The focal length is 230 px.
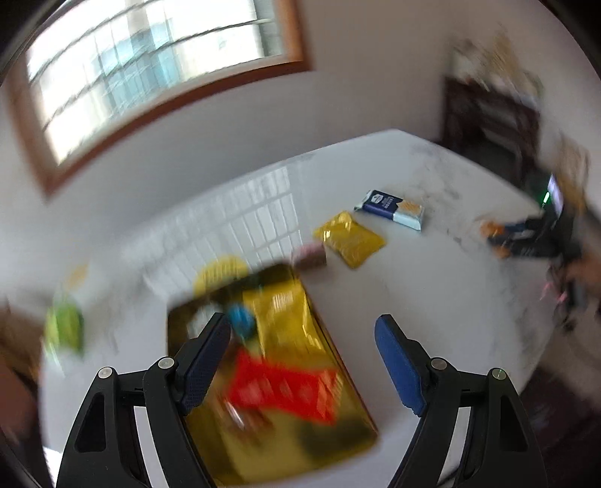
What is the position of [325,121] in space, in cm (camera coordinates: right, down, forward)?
(13.7, -77.2, 118.1)

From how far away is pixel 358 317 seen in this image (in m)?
0.26

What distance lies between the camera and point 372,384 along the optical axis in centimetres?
20.3

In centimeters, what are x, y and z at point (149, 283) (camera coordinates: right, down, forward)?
(-28.0, 5.5, 35.8)

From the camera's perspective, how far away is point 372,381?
206 mm

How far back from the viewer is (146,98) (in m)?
0.77

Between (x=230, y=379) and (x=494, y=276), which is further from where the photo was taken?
(x=494, y=276)

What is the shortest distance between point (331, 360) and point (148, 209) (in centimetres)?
113.5

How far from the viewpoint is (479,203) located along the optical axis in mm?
361

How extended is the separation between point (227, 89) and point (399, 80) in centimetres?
122.1

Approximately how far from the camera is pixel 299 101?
103.8 cm

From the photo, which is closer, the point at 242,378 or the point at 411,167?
the point at 242,378

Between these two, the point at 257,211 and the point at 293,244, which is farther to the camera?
the point at 257,211

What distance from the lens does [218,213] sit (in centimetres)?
46.7

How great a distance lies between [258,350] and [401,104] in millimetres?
1839

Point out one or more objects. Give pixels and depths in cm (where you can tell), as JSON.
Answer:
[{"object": "green packet", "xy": [64, 329]}, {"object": "yellow packet", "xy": [349, 238], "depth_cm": 32.9}, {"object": "small brown-pink pack", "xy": [310, 257], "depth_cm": 30.9}, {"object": "dark red box", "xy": [331, 338]}, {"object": "blue-and-white packet", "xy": [393, 208], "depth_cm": 35.7}]

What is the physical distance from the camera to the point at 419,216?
0.34 meters

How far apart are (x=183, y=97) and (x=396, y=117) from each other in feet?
4.72
